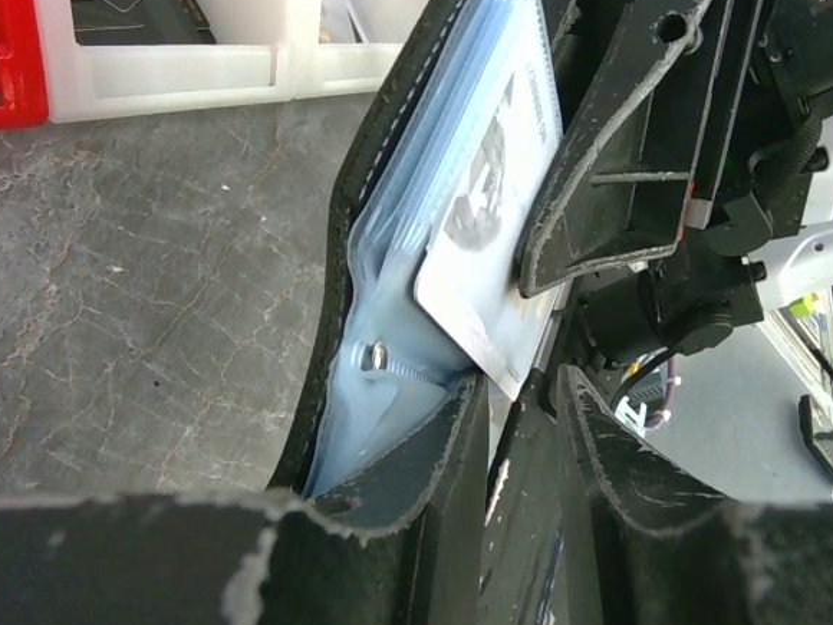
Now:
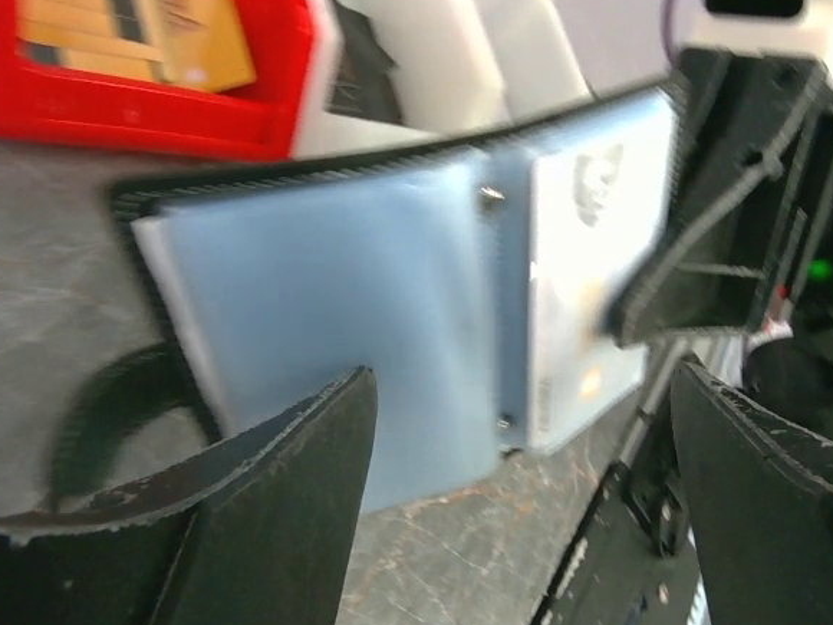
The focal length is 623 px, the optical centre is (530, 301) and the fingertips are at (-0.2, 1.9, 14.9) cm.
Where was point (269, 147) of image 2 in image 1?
[12, 109]
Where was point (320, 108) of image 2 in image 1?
[72, 38]
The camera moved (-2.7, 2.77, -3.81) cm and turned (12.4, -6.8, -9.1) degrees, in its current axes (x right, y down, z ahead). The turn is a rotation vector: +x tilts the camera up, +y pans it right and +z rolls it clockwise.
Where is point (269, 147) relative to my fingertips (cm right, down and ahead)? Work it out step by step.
In image 1: (12, 109)
Lens distortion: small
Without the rotation = (12, 109) rotated by (-12.4, 6.8, 9.1) degrees = (169, 195)
Parallax in x = 169 - 269 = -100 px
Pixels from centre = 169 - 530 = -361 px
Depth = (focal length * move right - pixels from centre * move ahead) / parallax = (623 * (-2.7) - (-361) * (-3.81)) / (-100) = (-1682.1 - 1375.41) / (-100) = -3057.51 / (-100) = 30.6 cm
Right of the camera ~ -12.9 cm
Down from the camera ~ -7.7 cm
Offset = (right, down, depth) - fingertips = (-12.9, -7.7, 30.6) - (-0.2, 1.9, 14.9) = (-12.7, -9.6, 15.7) cm
Between the fingers? no
